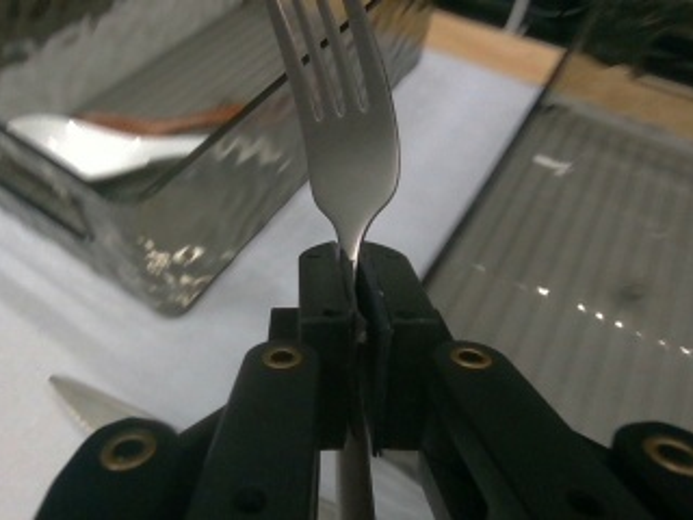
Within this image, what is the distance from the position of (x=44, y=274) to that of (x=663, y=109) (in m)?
0.347

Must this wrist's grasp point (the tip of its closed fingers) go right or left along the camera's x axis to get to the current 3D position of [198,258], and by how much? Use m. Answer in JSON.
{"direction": "left", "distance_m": 0.058}

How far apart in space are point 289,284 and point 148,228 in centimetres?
7.9

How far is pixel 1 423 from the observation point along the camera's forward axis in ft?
0.535

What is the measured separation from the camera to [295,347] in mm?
73

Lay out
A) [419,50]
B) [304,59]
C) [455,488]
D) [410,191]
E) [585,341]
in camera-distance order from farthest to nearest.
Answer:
[419,50]
[410,191]
[585,341]
[304,59]
[455,488]

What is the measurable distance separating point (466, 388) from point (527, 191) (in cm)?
21.9

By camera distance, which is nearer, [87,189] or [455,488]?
[455,488]

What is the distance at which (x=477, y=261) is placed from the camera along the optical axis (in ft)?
0.754

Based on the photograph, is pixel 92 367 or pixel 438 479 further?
pixel 92 367

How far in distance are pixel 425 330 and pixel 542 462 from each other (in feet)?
0.093

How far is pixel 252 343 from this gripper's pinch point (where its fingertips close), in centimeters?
9.4

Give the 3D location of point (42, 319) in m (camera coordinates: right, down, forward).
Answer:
(-0.131, 0.026, 0.189)

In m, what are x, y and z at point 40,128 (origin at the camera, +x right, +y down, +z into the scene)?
(-0.150, -0.064, 0.216)

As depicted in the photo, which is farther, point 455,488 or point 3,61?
point 3,61

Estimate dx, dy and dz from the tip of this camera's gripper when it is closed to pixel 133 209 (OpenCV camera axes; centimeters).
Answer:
(-6.3, -2.4, 2.5)

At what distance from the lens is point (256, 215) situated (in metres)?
0.214

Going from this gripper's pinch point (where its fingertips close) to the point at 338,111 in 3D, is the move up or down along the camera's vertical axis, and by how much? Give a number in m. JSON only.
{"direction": "up", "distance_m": 0.041}

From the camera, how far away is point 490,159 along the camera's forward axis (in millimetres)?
280

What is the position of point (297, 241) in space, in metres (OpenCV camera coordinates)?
(-0.024, -0.009, 0.229)

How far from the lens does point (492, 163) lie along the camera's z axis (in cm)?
27.8

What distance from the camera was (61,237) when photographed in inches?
7.58

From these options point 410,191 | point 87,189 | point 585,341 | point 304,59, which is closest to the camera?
point 304,59

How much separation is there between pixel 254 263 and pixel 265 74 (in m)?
0.151

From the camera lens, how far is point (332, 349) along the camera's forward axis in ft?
0.261

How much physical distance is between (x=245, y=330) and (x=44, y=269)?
99 millimetres

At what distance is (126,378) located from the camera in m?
0.179
